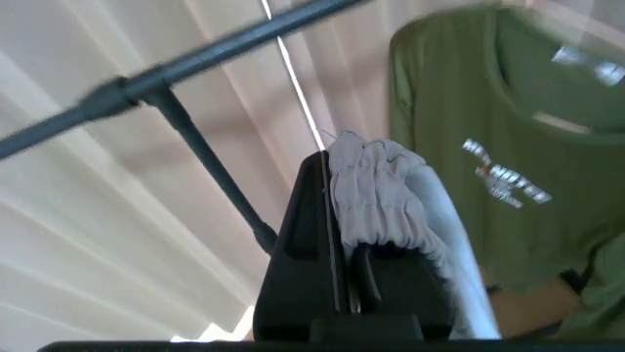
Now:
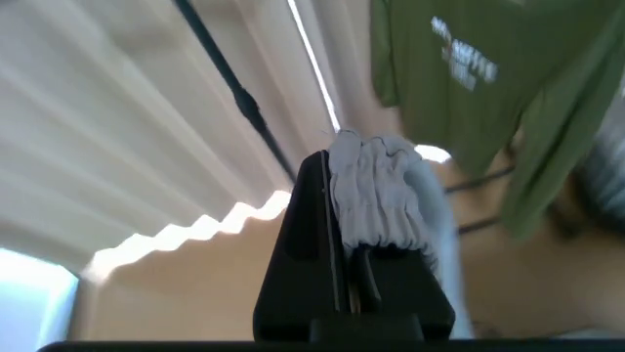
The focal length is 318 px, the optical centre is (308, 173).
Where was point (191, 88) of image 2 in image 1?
[200, 201]
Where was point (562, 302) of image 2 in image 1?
out of view
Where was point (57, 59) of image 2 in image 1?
[59, 182]
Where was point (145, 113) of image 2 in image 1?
[150, 228]
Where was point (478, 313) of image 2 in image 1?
out of view
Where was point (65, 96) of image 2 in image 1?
[64, 216]
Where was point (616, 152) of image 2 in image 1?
out of view
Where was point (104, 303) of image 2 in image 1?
out of view
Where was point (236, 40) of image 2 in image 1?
[249, 154]
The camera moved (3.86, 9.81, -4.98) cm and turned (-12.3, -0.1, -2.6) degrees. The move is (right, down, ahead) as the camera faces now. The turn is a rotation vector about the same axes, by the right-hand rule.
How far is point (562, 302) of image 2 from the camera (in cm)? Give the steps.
Same point in image 1: out of view, so can't triangulate
Estimated depth ≈ 90.1 cm
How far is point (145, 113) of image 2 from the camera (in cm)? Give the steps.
Same point in image 1: (150, 228)
Lens distortion: small
Without the rotation = (150, 228) rotated by (12.3, 0.1, 2.6) degrees = (152, 152)
Shift in y = 152 - 113 = 39 px
Pixels from centre = 152 - 173 = -21 px
Depth = (focal length * move down - pixels from centre * move ahead) / shift = (318 * 9.81 - (-21) * (-4.98)) / 39 = (3119.58 - 104.58) / 39 = 3015 / 39 = 77.3 cm
